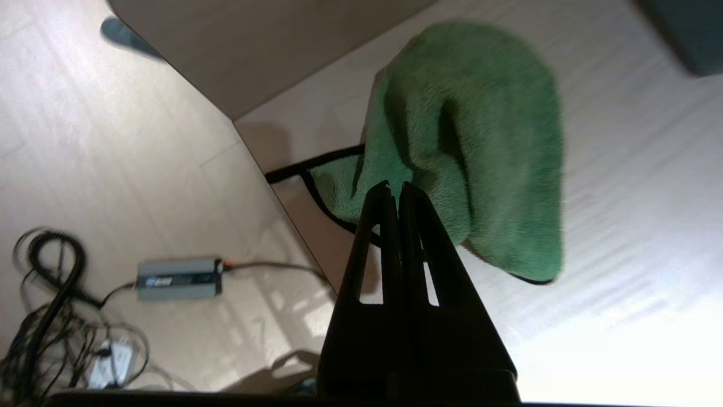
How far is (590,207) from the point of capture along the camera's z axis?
272 mm

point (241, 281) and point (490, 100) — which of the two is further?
point (241, 281)

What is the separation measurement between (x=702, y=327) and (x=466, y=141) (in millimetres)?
239

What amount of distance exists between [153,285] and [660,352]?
103.4 cm

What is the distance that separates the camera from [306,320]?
3.190ft

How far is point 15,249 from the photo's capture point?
3.236 ft

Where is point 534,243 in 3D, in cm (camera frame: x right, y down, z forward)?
(11.4, 2.3, 24.1)

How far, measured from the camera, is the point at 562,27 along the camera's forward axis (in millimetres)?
282

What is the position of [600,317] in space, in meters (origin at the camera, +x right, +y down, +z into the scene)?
(0.174, 0.080, 0.266)

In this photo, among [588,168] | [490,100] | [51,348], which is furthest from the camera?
[51,348]

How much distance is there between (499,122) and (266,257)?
85.5cm

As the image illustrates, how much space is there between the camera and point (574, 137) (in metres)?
0.276

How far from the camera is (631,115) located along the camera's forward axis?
0.278m

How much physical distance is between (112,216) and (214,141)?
345 mm

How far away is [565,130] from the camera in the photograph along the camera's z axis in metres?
0.276

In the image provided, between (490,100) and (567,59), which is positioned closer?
(490,100)

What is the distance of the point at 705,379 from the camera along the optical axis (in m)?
0.264

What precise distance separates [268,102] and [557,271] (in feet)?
0.772

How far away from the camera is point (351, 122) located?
0.270 metres

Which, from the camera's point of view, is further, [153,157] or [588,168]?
[153,157]

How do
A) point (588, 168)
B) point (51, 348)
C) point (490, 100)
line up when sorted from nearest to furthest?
1. point (490, 100)
2. point (588, 168)
3. point (51, 348)

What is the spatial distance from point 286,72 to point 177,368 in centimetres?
99.5

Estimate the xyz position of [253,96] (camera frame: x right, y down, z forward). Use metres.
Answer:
(-0.076, -0.078, 0.255)
